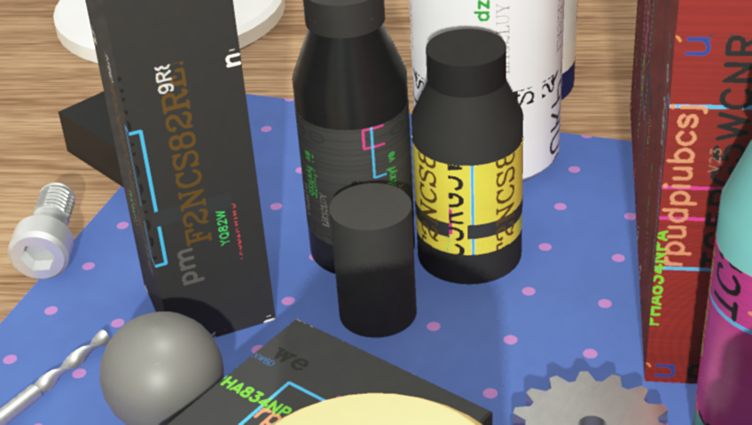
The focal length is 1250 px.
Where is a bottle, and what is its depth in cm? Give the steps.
Location: (467, 160)
Opposite edges: (467, 28), (467, 283)
Apparent span = 283 - 28 = 255 px
Real span ≈ 10.2 cm
Distance = focal length × real span / apparent span = 1250 × 10.2 / 255 = 50.0 cm
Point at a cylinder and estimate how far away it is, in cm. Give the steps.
Location: (374, 259)
Opposite edges: (368, 183), (382, 337)
Apparent span = √((382 - 368)² + (337 - 183)²) = 155 px
Real span ≈ 5.9 cm
Distance = focal length × real span / apparent span = 1250 × 5.9 / 155 = 47.6 cm
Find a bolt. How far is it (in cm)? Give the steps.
Location: (44, 235)
Opposite edges: (19, 222), (72, 238)
Apparent span = √((72 - 19)² + (238 - 222)²) = 55 px
Real span ≈ 2.2 cm
Distance = focal length × real span / apparent span = 1250 × 2.2 / 55 = 50.0 cm
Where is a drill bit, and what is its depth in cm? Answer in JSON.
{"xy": [49, 380], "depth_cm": 46.2}
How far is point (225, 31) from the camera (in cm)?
41.5
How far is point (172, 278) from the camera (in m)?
0.460
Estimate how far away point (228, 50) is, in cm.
41.9
